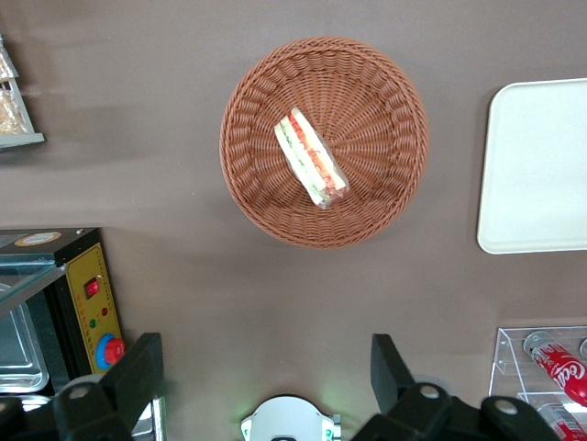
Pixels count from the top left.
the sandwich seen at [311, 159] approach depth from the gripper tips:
32.2 cm
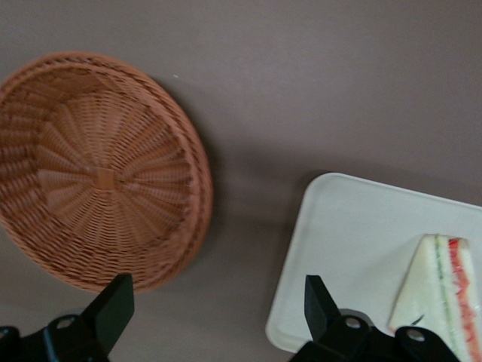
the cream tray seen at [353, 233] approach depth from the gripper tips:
19.9 cm
